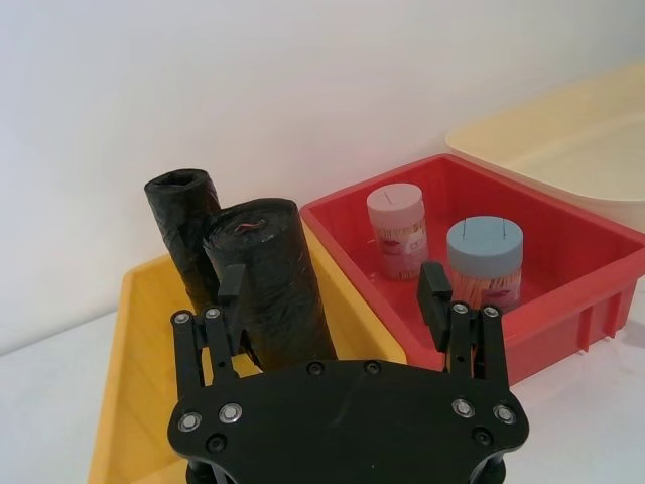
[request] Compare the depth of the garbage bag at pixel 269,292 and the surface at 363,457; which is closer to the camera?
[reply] surface at 363,457
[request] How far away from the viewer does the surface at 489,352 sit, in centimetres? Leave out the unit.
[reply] 13.8
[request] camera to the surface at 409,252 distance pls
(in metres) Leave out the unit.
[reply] 0.387
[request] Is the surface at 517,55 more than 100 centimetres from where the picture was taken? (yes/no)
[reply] No.
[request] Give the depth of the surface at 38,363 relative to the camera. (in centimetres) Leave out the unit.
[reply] 44.7
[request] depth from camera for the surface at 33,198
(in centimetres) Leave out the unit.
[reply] 40.9
